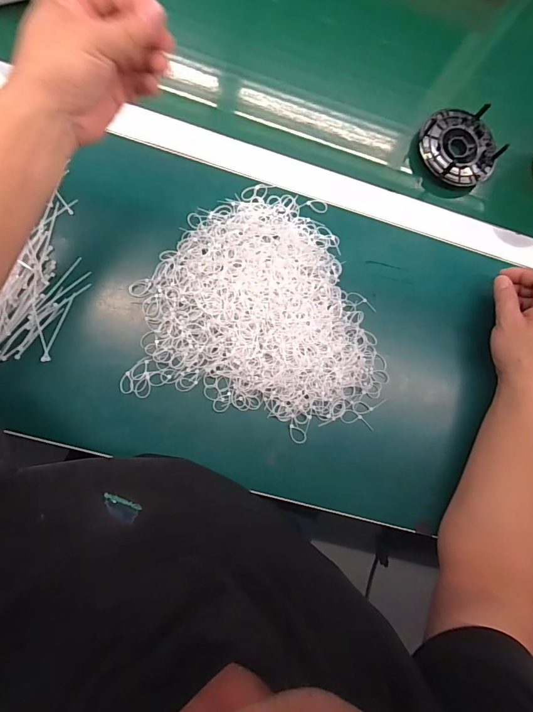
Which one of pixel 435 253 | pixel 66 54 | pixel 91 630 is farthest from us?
pixel 435 253

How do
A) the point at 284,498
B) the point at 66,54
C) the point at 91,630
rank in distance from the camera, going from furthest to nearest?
the point at 284,498
the point at 66,54
the point at 91,630

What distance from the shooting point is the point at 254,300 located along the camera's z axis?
1.344 feet

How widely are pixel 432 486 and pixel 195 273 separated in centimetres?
36.2

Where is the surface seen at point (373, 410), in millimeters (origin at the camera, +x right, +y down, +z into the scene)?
(123, 63, 441)

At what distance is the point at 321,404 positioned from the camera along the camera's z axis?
428mm

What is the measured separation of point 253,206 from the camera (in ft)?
1.43

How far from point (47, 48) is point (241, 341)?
277mm

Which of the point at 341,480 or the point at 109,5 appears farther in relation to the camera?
the point at 341,480

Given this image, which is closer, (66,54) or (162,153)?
(66,54)

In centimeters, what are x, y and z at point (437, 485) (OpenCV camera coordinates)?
(19.8, 14.9, 44.2)

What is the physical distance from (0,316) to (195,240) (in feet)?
0.72

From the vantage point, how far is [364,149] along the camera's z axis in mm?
482

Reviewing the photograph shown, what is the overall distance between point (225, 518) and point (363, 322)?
0.26 m

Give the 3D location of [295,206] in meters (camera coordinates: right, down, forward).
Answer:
(0.034, -0.176, 0.453)

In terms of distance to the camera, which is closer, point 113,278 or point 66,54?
point 66,54

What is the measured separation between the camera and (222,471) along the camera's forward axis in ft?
1.34

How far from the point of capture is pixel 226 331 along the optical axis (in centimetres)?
40.9

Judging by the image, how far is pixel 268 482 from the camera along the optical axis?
41.7 cm

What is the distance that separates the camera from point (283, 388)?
1.369 ft

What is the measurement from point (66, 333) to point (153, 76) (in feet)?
0.85

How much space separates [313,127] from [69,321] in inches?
14.77

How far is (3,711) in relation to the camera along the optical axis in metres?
0.14
